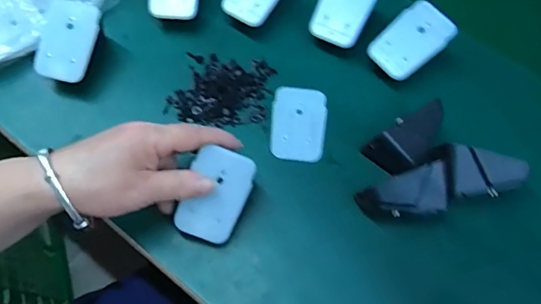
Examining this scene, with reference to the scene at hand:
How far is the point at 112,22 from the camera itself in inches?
17.46

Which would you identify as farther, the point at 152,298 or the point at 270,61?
the point at 152,298

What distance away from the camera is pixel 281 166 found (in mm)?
387

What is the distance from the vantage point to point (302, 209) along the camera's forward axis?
381 mm

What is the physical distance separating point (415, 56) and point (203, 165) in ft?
0.69

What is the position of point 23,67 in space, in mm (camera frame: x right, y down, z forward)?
(-226, -77, 416)

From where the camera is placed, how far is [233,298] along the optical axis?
0.34 meters

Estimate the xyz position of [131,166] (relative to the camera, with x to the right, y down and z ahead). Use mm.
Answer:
(-92, 10, 302)

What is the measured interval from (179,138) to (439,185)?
0.641 ft

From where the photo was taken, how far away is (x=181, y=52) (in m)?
0.43

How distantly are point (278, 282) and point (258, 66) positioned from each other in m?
0.19

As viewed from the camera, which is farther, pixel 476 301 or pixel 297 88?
pixel 297 88

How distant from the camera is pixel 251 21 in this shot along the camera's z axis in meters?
0.42

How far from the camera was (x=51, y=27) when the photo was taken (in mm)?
395

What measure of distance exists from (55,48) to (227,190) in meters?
0.20

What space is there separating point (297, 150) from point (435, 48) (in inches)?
5.95

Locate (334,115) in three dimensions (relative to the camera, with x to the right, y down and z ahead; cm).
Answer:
(5.8, -3.2, 40.7)

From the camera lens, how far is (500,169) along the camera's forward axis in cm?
34.9

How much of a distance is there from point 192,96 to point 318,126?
116mm

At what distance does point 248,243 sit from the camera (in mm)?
369

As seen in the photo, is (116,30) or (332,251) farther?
(116,30)

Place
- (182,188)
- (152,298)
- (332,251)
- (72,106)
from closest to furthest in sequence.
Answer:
(182,188) → (332,251) → (72,106) → (152,298)

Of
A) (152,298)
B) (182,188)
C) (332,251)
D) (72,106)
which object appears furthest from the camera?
(152,298)
